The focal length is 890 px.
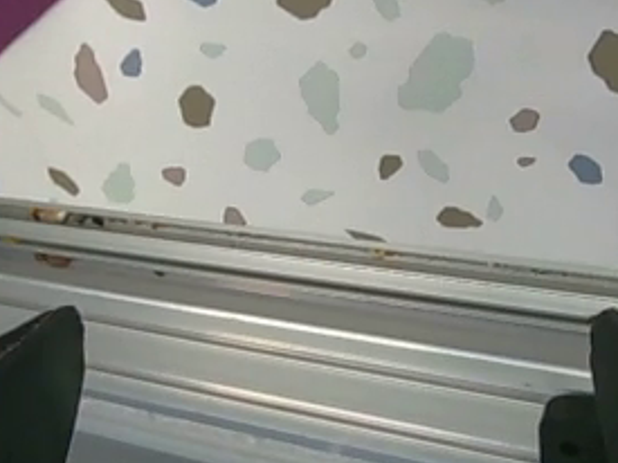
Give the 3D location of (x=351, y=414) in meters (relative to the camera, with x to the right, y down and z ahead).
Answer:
(0.016, 0.068, 0.328)

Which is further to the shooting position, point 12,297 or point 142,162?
point 12,297

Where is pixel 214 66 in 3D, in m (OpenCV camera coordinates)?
(-0.028, -0.049, 0.261)

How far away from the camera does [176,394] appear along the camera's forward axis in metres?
0.370

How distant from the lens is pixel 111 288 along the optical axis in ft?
1.146

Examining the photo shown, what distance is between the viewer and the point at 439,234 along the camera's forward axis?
0.262 m

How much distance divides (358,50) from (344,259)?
0.076 m

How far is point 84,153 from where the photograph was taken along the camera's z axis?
30.9 centimetres

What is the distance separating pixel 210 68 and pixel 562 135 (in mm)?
104

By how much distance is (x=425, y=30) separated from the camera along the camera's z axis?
0.736 feet

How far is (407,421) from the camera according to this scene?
0.317 metres

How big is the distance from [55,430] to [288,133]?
14.5 centimetres

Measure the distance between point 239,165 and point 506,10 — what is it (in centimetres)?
10.3

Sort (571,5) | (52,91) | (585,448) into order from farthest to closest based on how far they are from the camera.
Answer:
(52,91) → (585,448) → (571,5)

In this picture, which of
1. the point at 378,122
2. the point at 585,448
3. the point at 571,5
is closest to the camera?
the point at 571,5

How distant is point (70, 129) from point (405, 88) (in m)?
0.126

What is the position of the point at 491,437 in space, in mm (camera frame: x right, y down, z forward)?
(63, 71, 303)

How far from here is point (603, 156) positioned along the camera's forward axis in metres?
0.223

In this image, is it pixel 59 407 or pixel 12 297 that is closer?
pixel 59 407

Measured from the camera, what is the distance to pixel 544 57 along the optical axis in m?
0.214

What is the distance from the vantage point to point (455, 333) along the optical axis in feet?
0.928

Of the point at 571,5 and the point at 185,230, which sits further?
the point at 185,230

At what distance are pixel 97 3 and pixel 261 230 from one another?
0.088 metres
